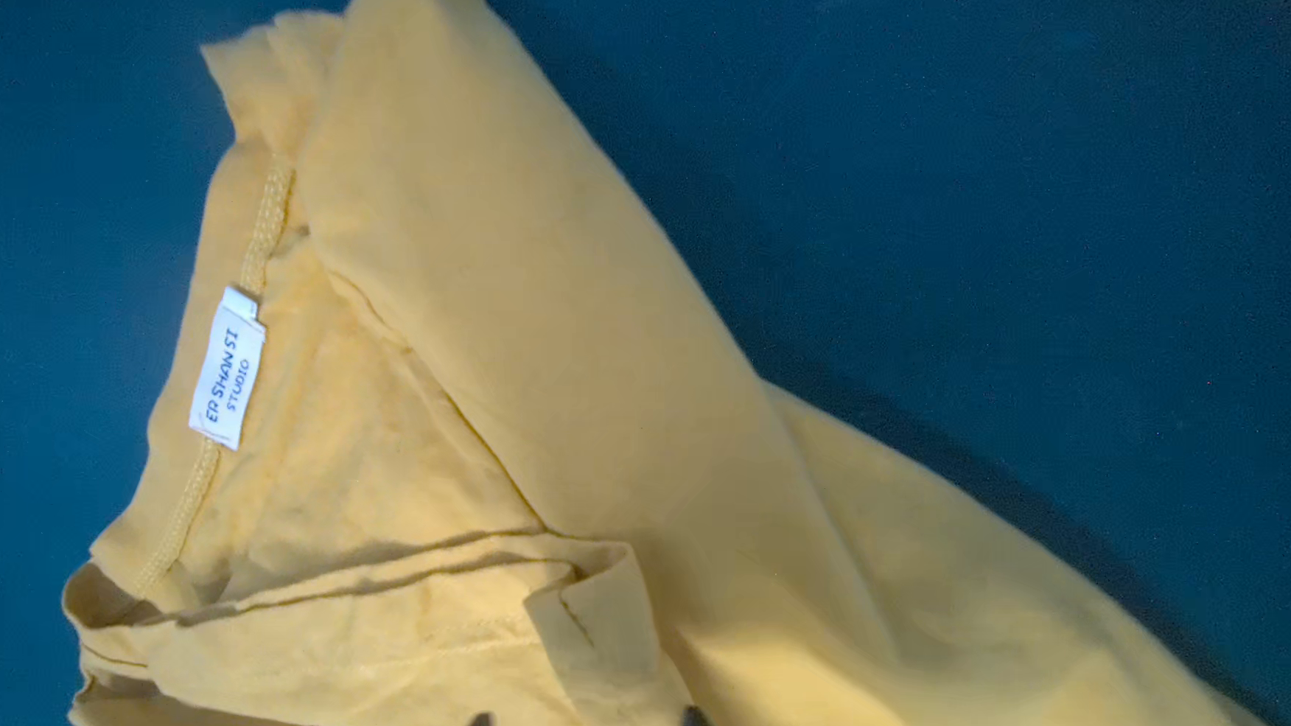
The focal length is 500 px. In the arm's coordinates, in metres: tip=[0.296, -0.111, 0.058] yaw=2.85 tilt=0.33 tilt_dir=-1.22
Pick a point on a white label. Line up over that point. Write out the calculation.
White label: pixel (237, 334)
Where the gripper would land: (606, 615)
Gap right in the image: about -0.109 m
Gap up in the image: about 0.061 m
Image right, in the arm's axes = (cos(yaw), sin(yaw)) = (cos(2.85), sin(2.85)) = (-0.958, 0.287)
Image up, in the arm's axes = (-sin(yaw), cos(yaw)) = (-0.287, -0.958)
Move = gap right * image right + gap up * image up = -0.109 * (-0.958, 0.287) + 0.061 * (-0.287, -0.958) = (0.087, -0.090) m
Goal = tip + move = (0.296, -0.111) + (0.087, -0.090) = (0.383, -0.201) m
Distance to move = sqrt(0.087^2 + (-0.090)^2) = 0.125 m
Lined up already (within 0.02 m)? 0.125 >= 0.02, so no
